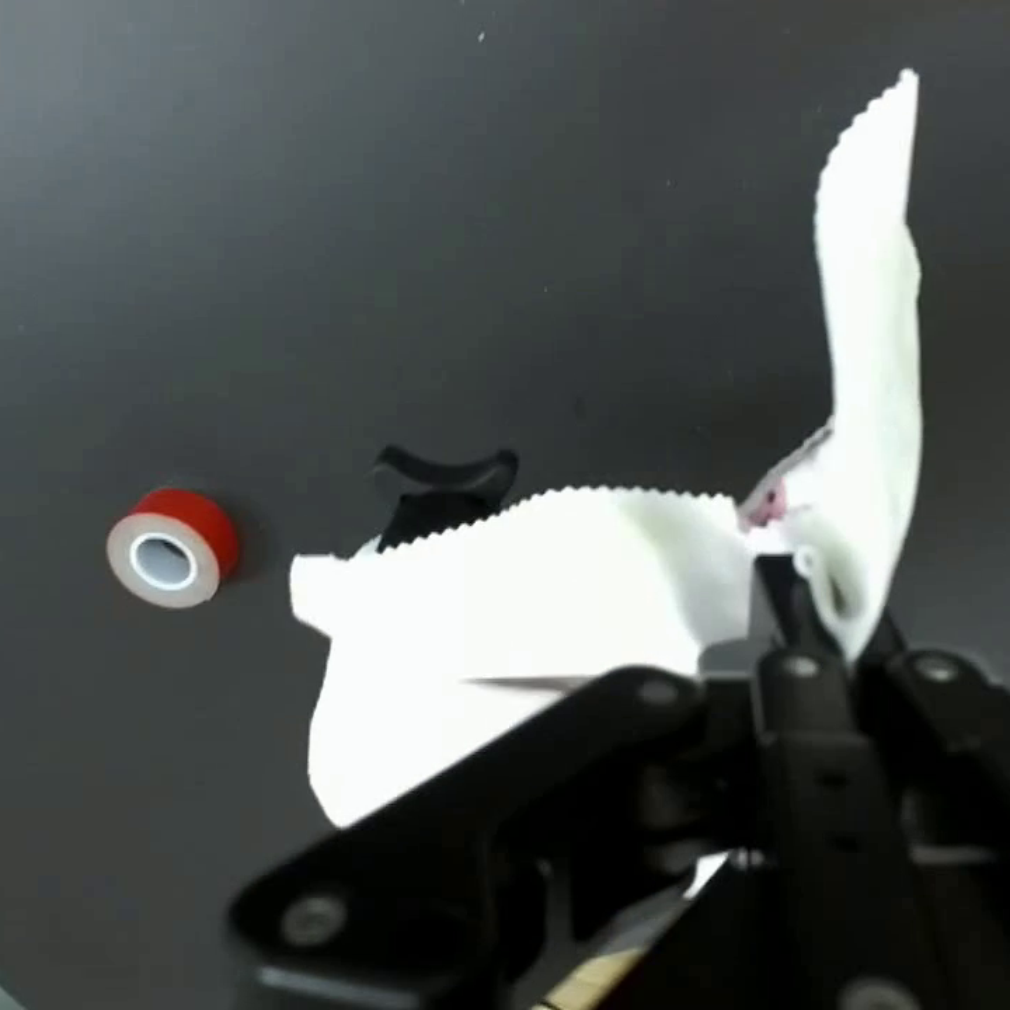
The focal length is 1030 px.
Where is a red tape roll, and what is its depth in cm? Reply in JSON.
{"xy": [176, 544], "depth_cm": 47.0}
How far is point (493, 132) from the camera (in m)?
0.392
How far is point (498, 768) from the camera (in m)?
0.106
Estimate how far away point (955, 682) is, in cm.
12.6
